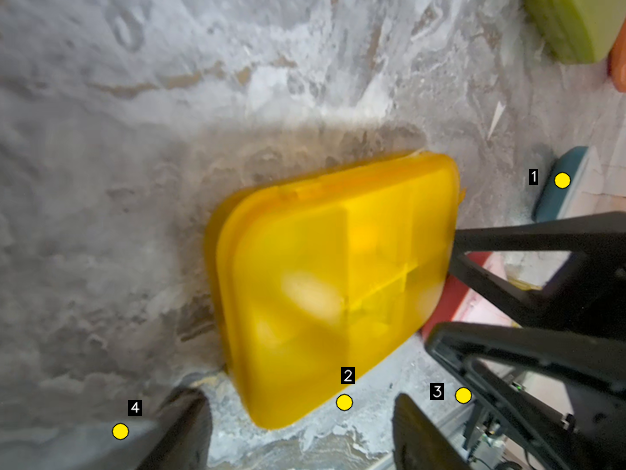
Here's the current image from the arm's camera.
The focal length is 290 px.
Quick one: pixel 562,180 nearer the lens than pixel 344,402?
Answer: no
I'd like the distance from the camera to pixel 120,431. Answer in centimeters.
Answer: 7.7
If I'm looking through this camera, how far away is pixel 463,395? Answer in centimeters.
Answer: 29.6
